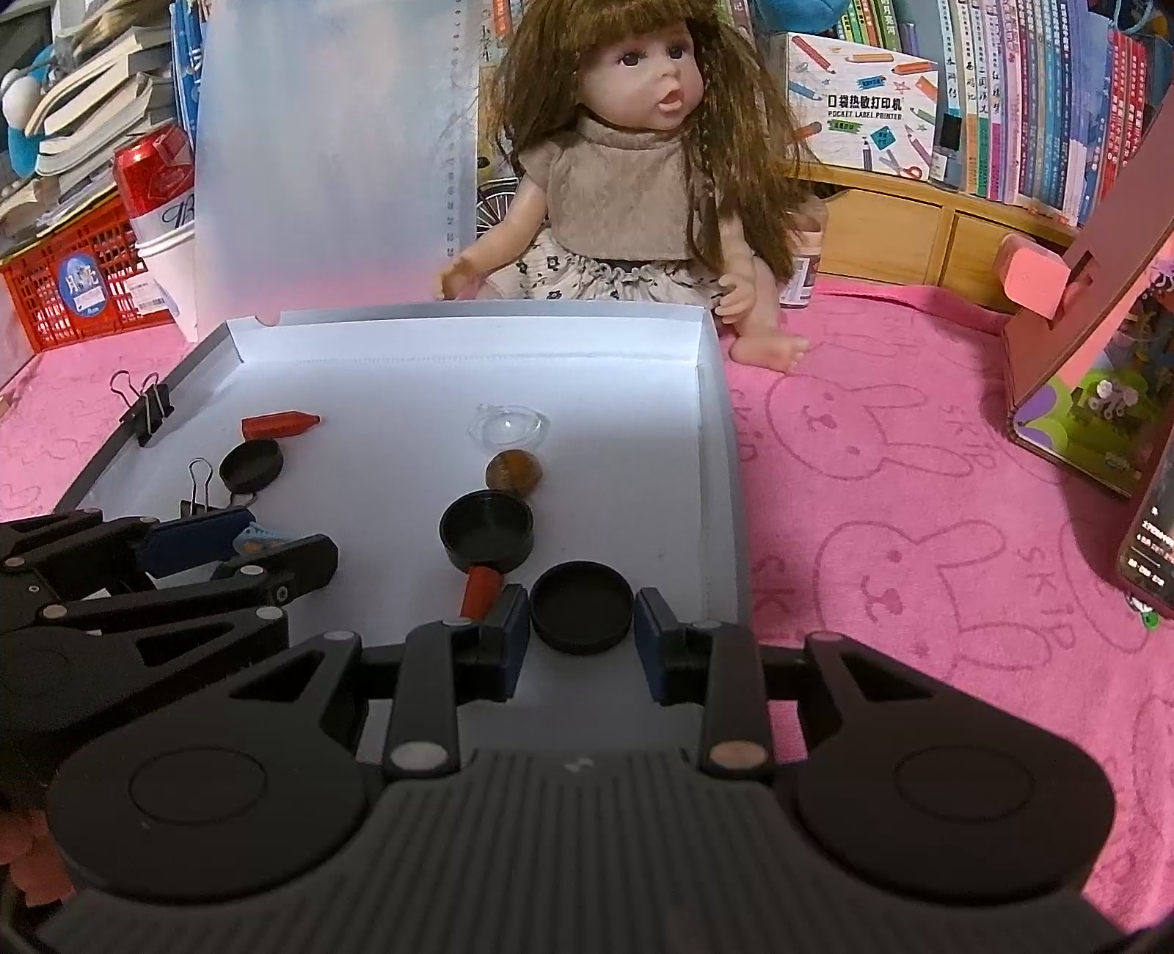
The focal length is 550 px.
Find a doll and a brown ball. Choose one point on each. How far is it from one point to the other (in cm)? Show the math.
Doll: pixel (646, 169), depth ≈ 26.7 cm
Brown ball: pixel (514, 470), depth ≈ 20.8 cm
Offset in the image plane ≈ 17.5 cm
Depth offset = 26.7 - 20.8 = 5.9 cm
Distance = √(offset in the image plane² + depth offset²) = √(17.5² + 5.9²) = 18.5 cm
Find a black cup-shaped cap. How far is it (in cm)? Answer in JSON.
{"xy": [486, 530], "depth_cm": 19.4}
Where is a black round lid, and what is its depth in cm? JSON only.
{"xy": [582, 606], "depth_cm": 17.3}
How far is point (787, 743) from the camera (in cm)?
13.4
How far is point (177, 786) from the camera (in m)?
0.041
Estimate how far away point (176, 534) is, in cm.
15.5
